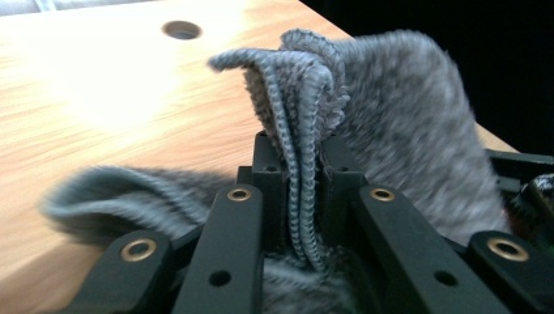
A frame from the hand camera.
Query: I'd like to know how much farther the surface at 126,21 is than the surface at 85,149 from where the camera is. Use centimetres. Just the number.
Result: 13.2
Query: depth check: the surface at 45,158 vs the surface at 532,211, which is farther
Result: surface at 45,158
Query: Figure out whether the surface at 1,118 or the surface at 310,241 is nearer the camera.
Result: surface at 310,241
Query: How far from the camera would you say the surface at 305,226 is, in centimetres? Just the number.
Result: 9.0
